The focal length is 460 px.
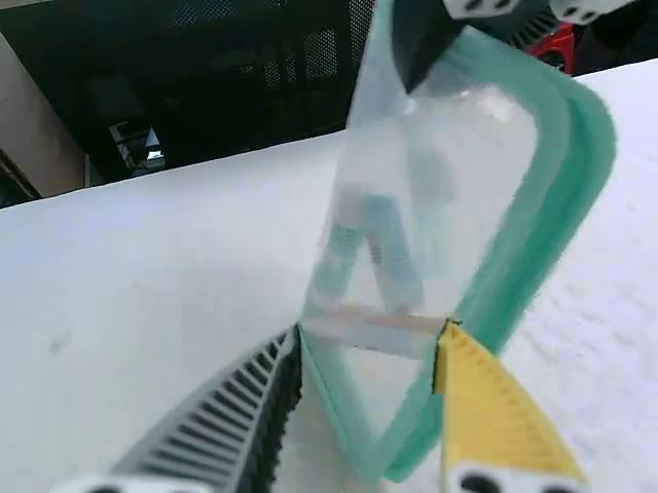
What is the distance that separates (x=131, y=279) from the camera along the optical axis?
1.266ft

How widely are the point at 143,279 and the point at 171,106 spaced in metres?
0.347

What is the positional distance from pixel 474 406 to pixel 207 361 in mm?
255

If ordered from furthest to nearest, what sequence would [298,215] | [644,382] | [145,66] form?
[145,66] → [298,215] → [644,382]

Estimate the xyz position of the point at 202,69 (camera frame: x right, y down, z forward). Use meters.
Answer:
(-0.165, -0.232, 0.600)

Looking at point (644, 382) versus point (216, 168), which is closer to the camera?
point (644, 382)

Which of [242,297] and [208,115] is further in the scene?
[208,115]

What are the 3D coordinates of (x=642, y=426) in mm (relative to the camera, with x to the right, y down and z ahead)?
(170, 97, 252)

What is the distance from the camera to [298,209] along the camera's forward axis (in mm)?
423

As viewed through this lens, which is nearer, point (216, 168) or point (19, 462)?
point (19, 462)

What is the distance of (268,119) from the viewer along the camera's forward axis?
2.183ft

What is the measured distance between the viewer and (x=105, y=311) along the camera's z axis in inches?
14.36

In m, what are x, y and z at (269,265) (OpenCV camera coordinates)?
(-0.049, 0.013, 0.377)

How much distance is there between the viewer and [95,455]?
28.2cm

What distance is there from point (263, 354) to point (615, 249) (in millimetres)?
323

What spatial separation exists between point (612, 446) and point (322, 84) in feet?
1.767

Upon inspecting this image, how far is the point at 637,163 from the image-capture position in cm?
40.7

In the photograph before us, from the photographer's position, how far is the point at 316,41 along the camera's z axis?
596mm

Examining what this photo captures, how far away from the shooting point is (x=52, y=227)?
1.487 ft

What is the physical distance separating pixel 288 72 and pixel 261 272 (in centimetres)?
35.5

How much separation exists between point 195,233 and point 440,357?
33.6 centimetres

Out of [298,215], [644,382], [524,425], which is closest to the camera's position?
[524,425]

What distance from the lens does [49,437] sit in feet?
0.967
